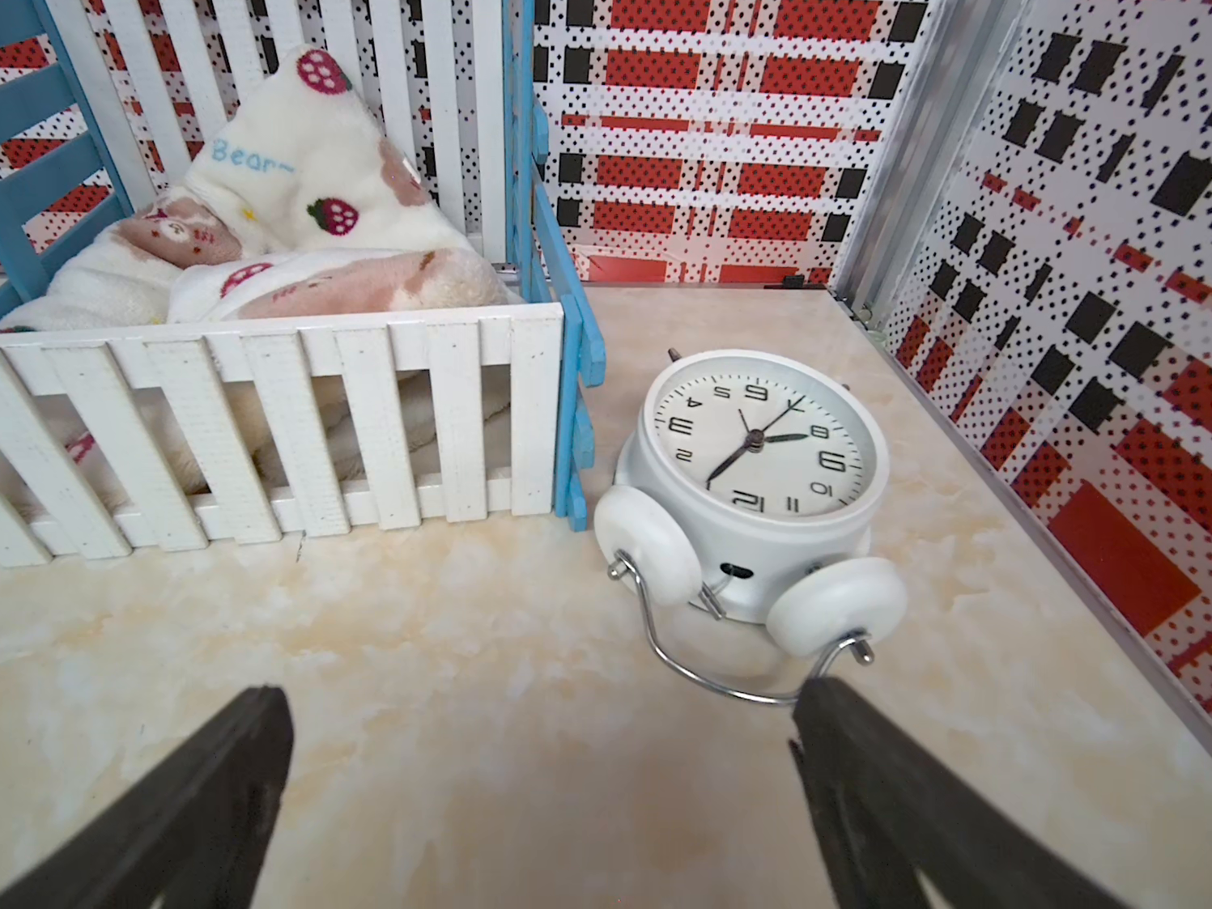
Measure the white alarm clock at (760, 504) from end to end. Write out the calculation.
True span ≈ 11.9 cm
Opposite edges: (737, 619), (791, 360)
Span in pixels = √((791 - 737)² + (619 - 360)²) = 265 px
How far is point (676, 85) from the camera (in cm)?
40.0
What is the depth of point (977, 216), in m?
0.389
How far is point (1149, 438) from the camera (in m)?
0.283
